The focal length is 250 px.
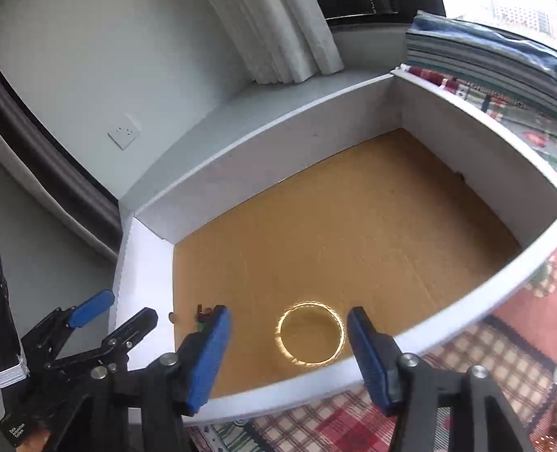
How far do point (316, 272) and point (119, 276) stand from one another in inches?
10.06

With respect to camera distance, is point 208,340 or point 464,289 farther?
point 464,289

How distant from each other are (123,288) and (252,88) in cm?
78.6

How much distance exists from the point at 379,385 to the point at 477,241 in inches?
9.34

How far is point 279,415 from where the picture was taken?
0.194m

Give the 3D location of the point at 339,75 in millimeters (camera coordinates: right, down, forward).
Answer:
(165, -422, 594)

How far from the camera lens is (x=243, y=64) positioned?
0.802 metres

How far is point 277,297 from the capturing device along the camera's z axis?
0.280m

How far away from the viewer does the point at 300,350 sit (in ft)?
0.756

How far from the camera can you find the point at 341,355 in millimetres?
211

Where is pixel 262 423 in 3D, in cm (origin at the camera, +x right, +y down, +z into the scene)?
(-1.8, 19.7, 19.4)

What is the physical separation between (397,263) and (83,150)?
90.8 centimetres

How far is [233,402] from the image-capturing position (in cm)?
13.5

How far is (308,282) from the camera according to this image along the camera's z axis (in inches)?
10.83

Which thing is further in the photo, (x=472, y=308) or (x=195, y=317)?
(x=195, y=317)

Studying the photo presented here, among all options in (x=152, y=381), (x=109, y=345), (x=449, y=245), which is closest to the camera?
(x=152, y=381)

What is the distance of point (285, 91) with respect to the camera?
0.663m

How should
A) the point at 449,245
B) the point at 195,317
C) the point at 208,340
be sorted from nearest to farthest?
the point at 208,340 → the point at 449,245 → the point at 195,317

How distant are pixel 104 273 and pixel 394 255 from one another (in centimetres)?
86.0

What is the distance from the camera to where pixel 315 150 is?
1.211 feet

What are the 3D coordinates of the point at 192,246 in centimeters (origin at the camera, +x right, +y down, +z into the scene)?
(-14.4, 3.2, 40.3)

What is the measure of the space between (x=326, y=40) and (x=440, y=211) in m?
0.578

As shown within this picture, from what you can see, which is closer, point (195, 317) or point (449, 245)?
point (449, 245)
